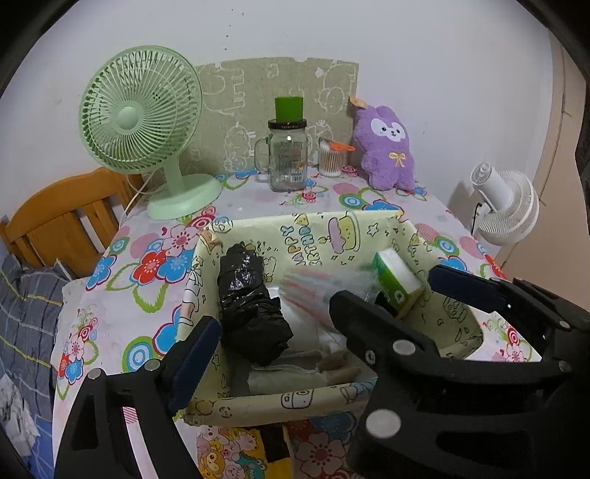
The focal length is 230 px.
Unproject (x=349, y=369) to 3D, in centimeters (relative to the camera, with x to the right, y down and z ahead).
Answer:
(4.1, 8.9, 16.2)

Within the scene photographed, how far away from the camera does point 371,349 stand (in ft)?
0.21

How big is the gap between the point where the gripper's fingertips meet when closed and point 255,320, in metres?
0.04

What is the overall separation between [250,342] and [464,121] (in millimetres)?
825

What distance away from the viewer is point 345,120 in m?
0.47

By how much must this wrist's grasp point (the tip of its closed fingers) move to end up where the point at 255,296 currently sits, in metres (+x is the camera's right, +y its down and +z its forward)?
(-0.033, -0.004, 0.048)

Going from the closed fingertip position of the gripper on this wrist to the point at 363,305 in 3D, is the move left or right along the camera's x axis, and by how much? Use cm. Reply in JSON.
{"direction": "right", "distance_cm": 2.5}

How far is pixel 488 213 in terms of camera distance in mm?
541

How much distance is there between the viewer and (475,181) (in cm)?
51.1

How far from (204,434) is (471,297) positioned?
0.21 m

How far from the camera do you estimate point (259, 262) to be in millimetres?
200

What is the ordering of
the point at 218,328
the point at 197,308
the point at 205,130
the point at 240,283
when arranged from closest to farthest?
the point at 218,328
the point at 197,308
the point at 240,283
the point at 205,130

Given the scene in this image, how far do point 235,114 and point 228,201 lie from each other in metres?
0.22

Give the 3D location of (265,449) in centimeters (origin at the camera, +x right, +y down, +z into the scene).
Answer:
(-2.4, 14.0, 12.1)

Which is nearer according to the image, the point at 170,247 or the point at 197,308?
the point at 197,308

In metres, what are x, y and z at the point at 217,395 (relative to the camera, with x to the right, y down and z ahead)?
(-0.053, 0.091, 0.124)

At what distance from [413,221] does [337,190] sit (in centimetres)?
16.3

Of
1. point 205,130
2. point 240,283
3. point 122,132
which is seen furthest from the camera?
point 205,130

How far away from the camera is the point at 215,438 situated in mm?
123

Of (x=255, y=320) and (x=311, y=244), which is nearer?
(x=255, y=320)

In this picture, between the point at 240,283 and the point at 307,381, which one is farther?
the point at 240,283

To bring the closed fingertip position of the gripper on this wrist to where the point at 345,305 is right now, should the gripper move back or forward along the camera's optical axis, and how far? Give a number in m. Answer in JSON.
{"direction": "back", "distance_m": 0.039}

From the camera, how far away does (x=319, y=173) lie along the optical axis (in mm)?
503

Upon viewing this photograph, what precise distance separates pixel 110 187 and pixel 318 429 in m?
0.66

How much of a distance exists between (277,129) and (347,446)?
444 millimetres

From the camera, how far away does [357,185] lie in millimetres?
463

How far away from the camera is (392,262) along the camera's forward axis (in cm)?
18.3
